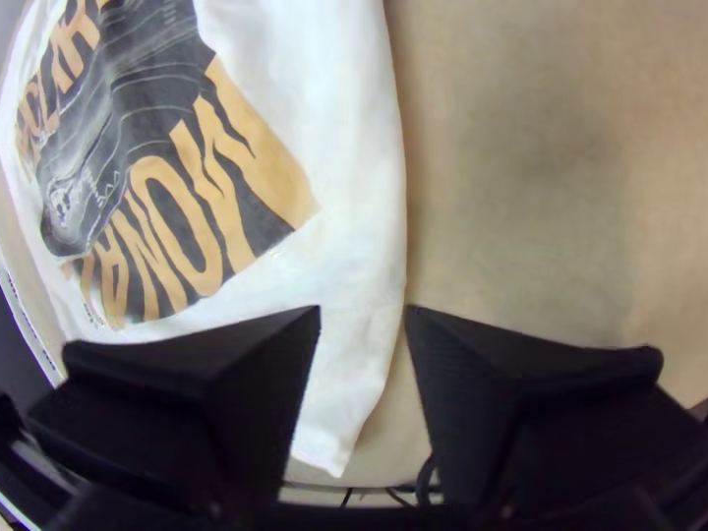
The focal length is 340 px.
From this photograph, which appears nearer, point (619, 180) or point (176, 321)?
point (619, 180)

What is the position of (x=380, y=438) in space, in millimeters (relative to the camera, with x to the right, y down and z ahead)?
(19, 139, 245)

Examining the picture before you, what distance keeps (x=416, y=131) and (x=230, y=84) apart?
0.100 m

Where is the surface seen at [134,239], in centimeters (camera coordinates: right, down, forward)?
(-18.3, -1.6, 23.8)

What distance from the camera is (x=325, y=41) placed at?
126 mm

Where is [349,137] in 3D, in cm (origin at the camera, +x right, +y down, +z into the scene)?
(-0.2, -5.7, 14.4)

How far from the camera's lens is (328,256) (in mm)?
173

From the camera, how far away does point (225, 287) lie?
209 mm

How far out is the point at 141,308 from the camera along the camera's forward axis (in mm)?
245

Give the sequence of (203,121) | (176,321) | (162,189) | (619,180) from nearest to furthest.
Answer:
(619,180), (203,121), (162,189), (176,321)

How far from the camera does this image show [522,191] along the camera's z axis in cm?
14.0

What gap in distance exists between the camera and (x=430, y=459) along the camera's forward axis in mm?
245

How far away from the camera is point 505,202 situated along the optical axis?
0.476ft

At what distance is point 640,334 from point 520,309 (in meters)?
0.089

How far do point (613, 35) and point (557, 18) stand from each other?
3.0cm

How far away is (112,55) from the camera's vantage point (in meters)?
0.163

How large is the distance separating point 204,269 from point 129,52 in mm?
170

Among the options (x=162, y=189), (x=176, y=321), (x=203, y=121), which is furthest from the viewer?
(x=176, y=321)

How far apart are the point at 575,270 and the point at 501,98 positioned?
9.4cm

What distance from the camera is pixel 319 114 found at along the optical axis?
0.143 metres

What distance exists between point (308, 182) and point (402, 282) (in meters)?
0.070

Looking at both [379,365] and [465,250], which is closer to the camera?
[465,250]
